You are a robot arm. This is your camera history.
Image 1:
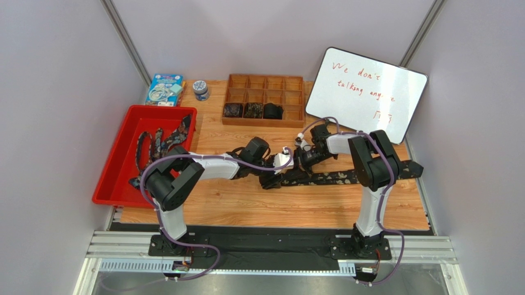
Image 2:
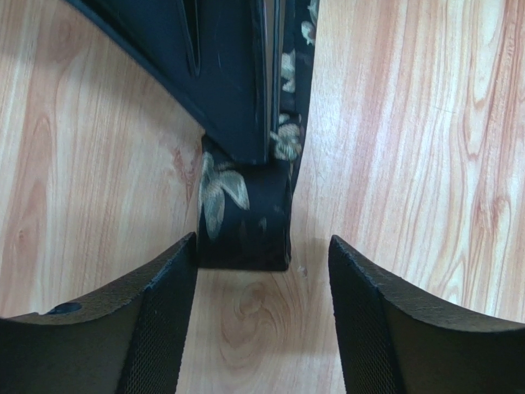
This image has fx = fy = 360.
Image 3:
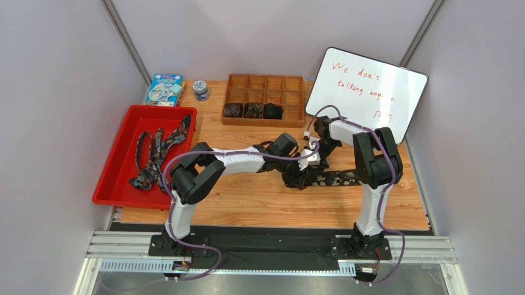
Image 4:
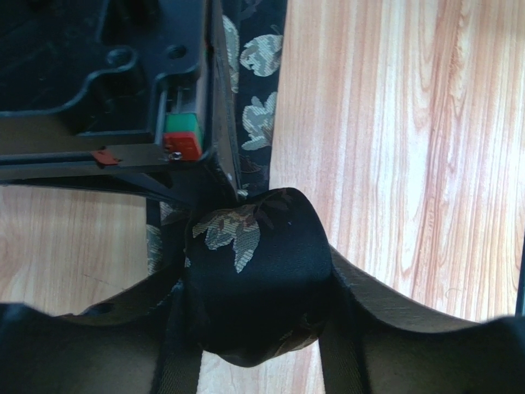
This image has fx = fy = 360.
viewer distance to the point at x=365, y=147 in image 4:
179 millimeters
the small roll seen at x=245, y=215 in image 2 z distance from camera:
132 millimeters
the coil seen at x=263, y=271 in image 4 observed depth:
99 millimeters
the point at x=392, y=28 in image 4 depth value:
180 millimeters
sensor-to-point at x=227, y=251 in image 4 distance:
102 millimeters
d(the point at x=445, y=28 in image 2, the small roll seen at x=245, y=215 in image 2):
129 millimeters
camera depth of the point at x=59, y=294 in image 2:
150 millimeters
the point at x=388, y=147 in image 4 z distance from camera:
181 millimeters
